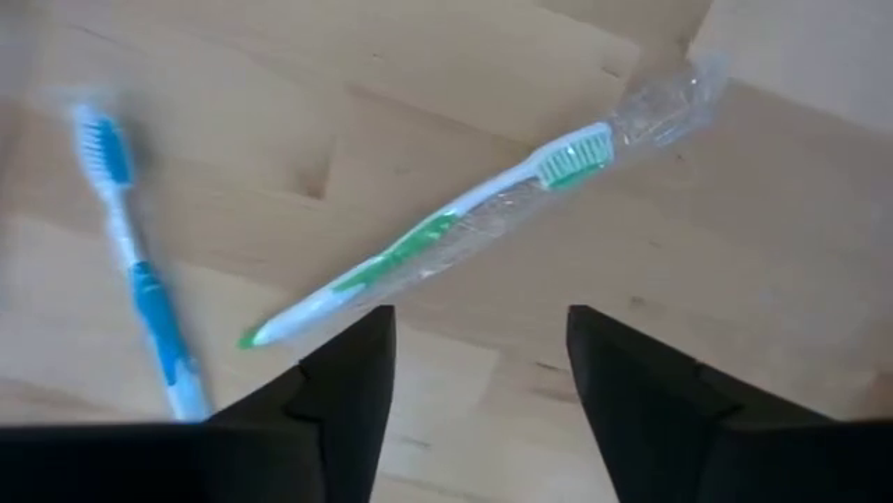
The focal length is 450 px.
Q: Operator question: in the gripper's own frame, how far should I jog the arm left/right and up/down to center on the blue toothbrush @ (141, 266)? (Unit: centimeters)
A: 14.2 centimeters left, 2.0 centimeters down
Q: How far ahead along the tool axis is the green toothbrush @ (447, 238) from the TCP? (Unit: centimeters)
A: 8.4 centimeters
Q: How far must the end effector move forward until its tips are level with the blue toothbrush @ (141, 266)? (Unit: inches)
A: 3.3 inches
